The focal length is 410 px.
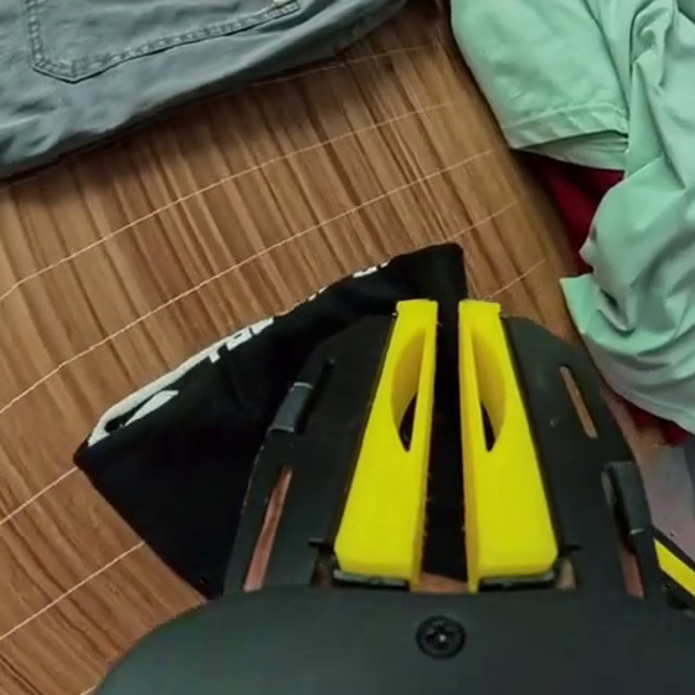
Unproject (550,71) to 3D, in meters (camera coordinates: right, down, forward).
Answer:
(0.165, -0.240, 0.279)

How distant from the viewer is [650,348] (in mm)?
303

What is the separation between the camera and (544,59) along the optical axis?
10.97 inches

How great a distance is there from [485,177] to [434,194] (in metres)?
0.063

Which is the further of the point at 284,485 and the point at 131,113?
the point at 131,113

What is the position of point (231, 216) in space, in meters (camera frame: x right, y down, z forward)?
(-0.082, -0.088, 0.277)

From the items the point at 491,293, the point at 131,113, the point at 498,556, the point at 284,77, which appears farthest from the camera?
the point at 491,293

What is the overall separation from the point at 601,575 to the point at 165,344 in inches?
10.44

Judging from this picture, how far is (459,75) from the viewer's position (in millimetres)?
339

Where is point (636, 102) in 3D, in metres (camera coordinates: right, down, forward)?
(0.230, -0.203, 0.247)

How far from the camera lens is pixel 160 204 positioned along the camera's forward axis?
25.9 centimetres

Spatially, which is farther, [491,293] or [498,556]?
[491,293]

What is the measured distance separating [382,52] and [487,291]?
23.7 cm

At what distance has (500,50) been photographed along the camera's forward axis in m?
0.297

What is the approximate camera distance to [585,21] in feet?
0.843

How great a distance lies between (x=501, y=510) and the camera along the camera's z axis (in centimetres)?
6.7

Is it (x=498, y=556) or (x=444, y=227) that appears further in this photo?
(x=444, y=227)

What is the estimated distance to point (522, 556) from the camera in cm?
6.1

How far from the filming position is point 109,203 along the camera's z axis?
0.247 m

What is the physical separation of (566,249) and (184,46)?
15.59 inches

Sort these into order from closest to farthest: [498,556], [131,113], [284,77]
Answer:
[498,556] < [131,113] < [284,77]

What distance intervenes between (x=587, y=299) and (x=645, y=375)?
99 millimetres

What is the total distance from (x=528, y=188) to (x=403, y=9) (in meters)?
0.221
